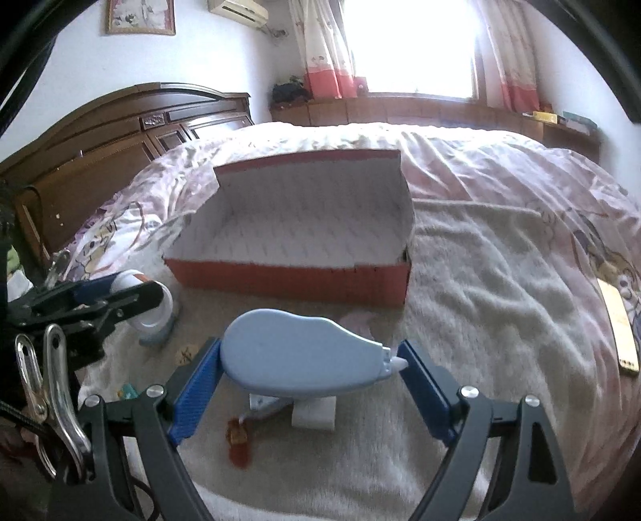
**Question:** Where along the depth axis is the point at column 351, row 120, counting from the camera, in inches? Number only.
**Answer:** 79.2

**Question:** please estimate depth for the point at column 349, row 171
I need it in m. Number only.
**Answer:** 0.293

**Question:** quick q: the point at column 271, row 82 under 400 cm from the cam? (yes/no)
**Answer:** yes

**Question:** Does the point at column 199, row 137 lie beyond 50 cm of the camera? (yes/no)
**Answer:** yes

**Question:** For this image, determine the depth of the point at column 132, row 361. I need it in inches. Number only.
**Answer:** 8.6

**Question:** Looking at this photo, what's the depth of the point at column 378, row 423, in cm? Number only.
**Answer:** 14.8

